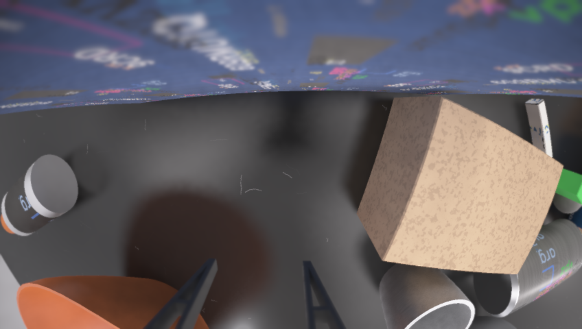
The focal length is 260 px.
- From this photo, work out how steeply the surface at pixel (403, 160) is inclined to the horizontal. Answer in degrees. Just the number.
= 90
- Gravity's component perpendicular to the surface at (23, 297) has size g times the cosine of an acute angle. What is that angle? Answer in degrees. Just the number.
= 72
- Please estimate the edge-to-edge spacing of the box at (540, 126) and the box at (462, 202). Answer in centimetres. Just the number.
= 3.4
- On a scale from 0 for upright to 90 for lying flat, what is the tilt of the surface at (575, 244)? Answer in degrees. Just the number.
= 47
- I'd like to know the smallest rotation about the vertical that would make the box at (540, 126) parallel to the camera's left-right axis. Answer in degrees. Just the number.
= 63
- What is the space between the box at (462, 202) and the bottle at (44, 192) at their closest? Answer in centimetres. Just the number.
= 23.1
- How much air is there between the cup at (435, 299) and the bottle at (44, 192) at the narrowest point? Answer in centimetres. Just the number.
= 26.3
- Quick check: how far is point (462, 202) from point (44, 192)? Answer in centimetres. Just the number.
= 28.1
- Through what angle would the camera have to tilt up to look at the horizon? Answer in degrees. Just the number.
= 77
